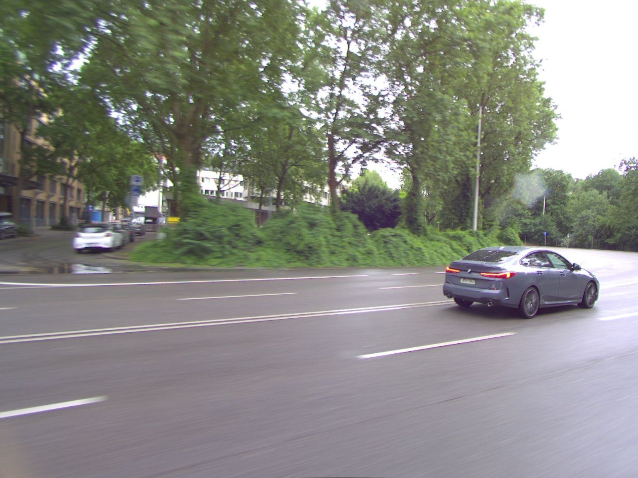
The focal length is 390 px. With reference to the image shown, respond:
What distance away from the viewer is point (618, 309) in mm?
8460

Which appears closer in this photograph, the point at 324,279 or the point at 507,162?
the point at 324,279

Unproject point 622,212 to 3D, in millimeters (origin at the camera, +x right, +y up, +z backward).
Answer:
(57229, 4770, -70233)

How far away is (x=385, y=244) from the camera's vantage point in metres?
23.4

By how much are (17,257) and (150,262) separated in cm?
531

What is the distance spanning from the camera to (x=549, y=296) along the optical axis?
825 centimetres

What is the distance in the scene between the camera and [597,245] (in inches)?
2996

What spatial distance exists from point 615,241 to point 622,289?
3016 inches

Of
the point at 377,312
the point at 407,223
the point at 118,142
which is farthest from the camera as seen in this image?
the point at 118,142

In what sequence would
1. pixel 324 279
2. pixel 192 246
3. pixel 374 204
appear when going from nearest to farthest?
pixel 324 279
pixel 192 246
pixel 374 204

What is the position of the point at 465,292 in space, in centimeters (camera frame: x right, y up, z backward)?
(270, -96, -707)

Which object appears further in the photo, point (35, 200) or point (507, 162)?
point (35, 200)

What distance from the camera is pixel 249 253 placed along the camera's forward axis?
19.6m

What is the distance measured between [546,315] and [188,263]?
14540 millimetres

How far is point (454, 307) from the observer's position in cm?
831

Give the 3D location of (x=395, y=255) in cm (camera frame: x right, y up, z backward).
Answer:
(461, -93, -2340)

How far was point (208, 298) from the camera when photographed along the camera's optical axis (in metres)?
9.20

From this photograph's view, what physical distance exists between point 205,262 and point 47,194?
4977 centimetres

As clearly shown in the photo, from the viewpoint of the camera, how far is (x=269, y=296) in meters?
9.72

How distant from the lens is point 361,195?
146ft

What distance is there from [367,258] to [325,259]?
2648 mm

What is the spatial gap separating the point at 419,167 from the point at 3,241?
28.0 meters

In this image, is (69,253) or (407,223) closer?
(69,253)
